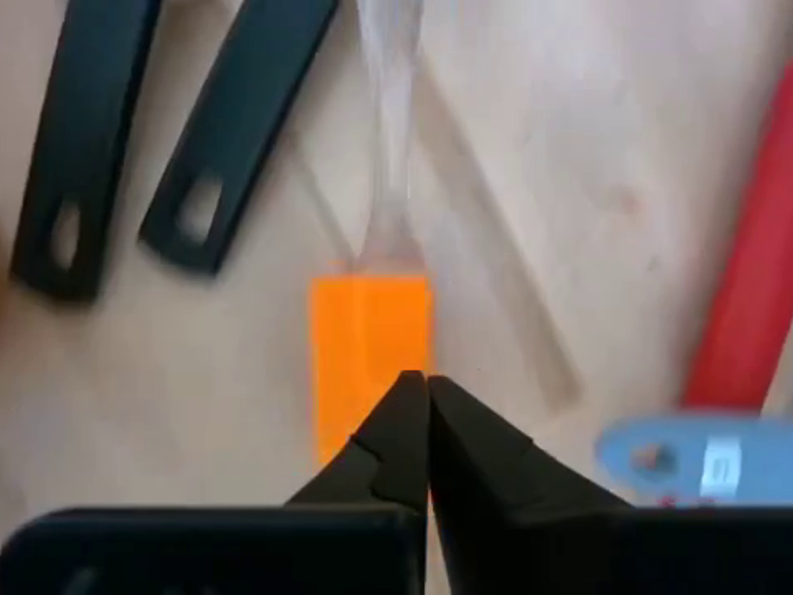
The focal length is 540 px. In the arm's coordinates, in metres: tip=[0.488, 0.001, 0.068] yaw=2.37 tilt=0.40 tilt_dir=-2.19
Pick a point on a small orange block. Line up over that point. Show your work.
Small orange block: pixel (370, 346)
Going straight down, the gripper lands at: (421, 375)
Error right in the picture ≈ -0.013 m
Error up in the picture ≈ 0.009 m
Picture right, in the arm's axes = (cos(yaw), sin(yaw)) = (cos(2.37), sin(2.37)) = (-0.717, 0.697)
Picture up, in the arm's axes = (-sin(yaw), cos(yaw)) = (-0.697, -0.717)
Move = error right · picture right + error up · picture up = -0.013 · (-0.717, 0.697) + 0.009 · (-0.697, -0.717) = (0.003, -0.016) m
New position = tip + move = (0.488, 0.001) + (0.003, -0.016) = (0.491, -0.015) m
Distance to move = √(0.003² + (-0.016)²) = 0.016 m
Lined up to begin with (within 0.02 m)? 0.016 < 0.02, so yes
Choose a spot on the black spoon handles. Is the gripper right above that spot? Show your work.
Black spoon handles: pixel (91, 149)
Going straight down, the gripper lands at: (421, 375)
Error right in the picture ≈ -0.091 m
Error up in the picture ≈ 0.063 m
Picture right, in the arm's axes = (cos(yaw), sin(yaw)) = (cos(2.37), sin(2.37)) = (-0.717, 0.697)
Picture up, in the arm's axes = (-sin(yaw), cos(yaw)) = (-0.697, -0.717)
Move = error right · picture right + error up · picture up = -0.091 · (-0.717, 0.697) + 0.063 · (-0.697, -0.717) = (0.021, -0.109) m
New position = tip + move = (0.488, 0.001) + (0.021, -0.109) = (0.509, -0.108) m
Distance to move = √(0.021² + (-0.109)²) = 0.111 m
Lined up (within 0.02 m)? 0.111 ≥ 0.02, so no
